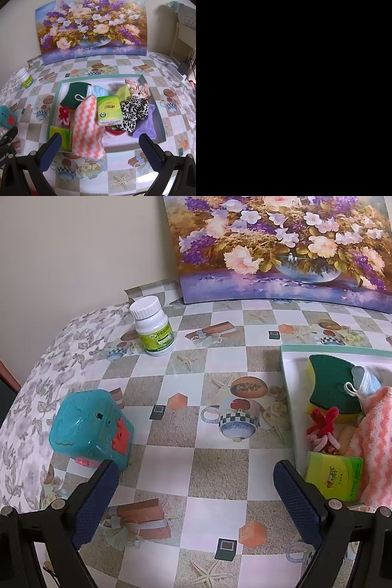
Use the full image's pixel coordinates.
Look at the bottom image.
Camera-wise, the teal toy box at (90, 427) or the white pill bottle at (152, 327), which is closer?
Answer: the teal toy box
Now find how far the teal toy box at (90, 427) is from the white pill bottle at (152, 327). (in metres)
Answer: ~0.197 m
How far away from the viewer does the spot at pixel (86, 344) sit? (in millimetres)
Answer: ~479 mm
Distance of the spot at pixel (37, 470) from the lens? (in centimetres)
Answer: ~26.5 cm
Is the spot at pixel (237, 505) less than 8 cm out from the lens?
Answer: no
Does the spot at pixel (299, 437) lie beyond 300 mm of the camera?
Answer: no
